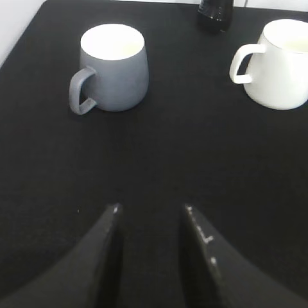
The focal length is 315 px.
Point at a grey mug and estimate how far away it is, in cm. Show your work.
Pixel: (110, 70)
Edges: (108, 24), (108, 111)
Size in the image = 111 - 24 = 87 px
Real size ~ 10.3 cm
Depth = focal length * real size / size in the image = 315 * 10.3 / 87 = 37.3 cm
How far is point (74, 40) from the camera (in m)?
0.52
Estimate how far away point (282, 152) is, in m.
0.36
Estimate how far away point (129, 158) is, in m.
0.35
